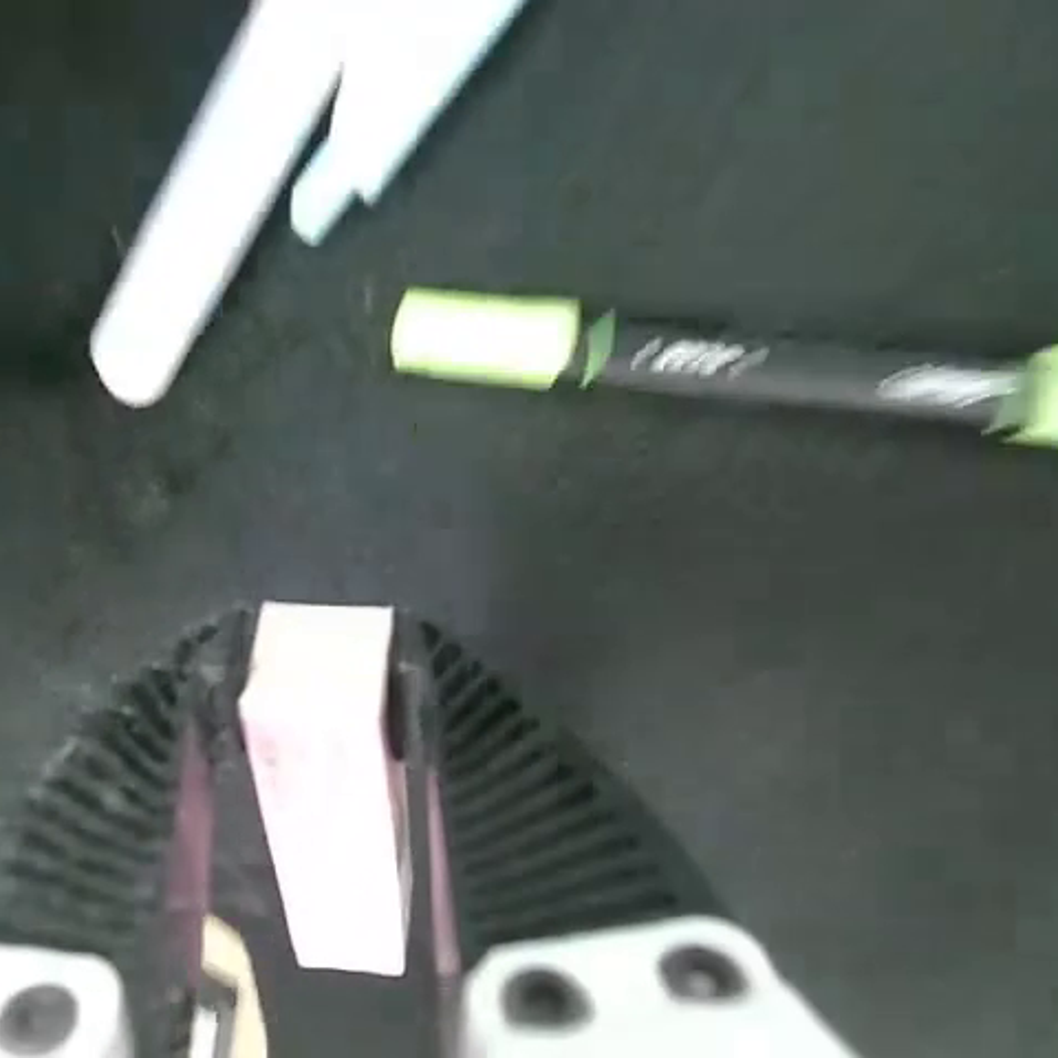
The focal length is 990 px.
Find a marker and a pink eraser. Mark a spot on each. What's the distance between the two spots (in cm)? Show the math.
Marker: at (536, 342), depth ~ 14.8 cm
Pink eraser: at (329, 783), depth ~ 12.7 cm
Difference across the image ~ 6.7 cm
Depth difference = 14.8 - 12.7 = 2.1 cm
Total distance = sqrt(difference across the image**2 + depth difference**2) = sqrt(6.7**2 + 2.1**2) = 7.0 cm
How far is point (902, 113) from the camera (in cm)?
14.0
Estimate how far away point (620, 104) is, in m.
0.141
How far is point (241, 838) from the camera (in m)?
0.195
